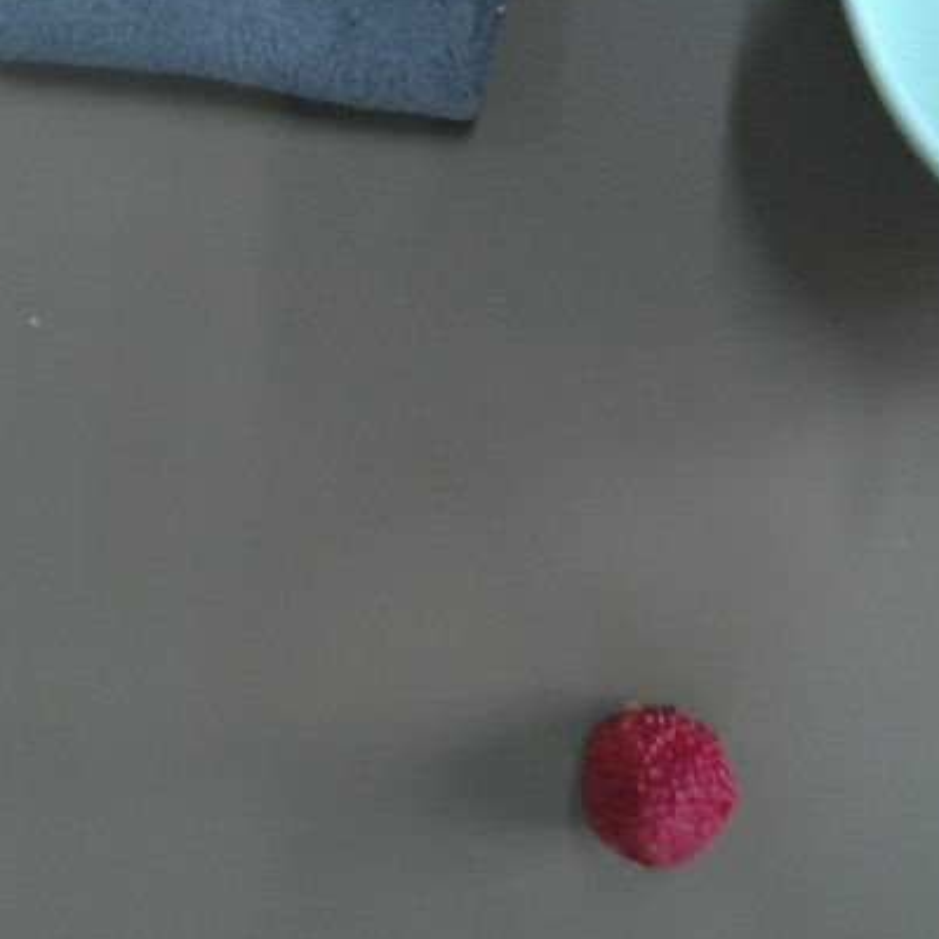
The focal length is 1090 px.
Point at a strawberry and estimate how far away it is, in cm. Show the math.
Position in the image: (660, 780)
Endpoints: (658, 707), (658, 867)
Span in the image = 867 - 707 = 160 px
True span ≈ 3.1 cm
Depth = focal length × true span / span in the image = 1090 × 3.1 / 160 = 21.1 cm
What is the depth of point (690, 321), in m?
0.232
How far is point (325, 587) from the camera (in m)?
0.248
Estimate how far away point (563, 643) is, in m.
0.242
